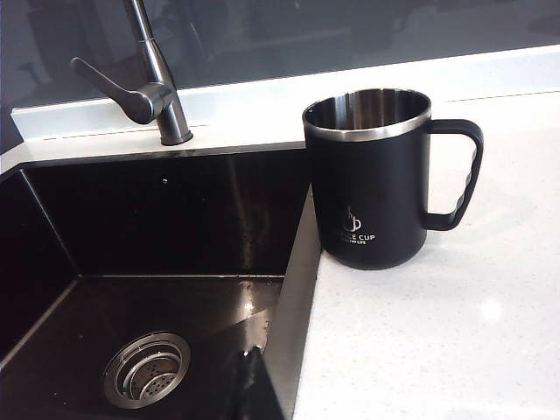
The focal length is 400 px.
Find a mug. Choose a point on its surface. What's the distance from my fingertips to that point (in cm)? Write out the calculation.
Where the fingertips would meet: pixel (247, 363), depth ~ 9.6 cm
Mug: pixel (371, 178), depth ~ 25.3 cm
Forward = object depth - fingertip depth = 25.3 - 9.6 = 15.7 cm
Right of the fingertips ~ 6.4 cm
Down from the fingertips ~ -5.6 cm
Total distance = sqrt(forward**2 + right**2 + down**2) = sqrt(15.7**2 + 6.4**2 + (-5.6)**2) = 17.9 cm
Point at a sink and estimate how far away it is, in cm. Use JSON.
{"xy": [166, 262], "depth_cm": 58.2}
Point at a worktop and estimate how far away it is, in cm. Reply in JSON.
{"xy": [454, 332], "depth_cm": 23.7}
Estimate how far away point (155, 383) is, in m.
0.437
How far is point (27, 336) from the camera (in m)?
0.520
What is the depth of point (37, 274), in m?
0.554
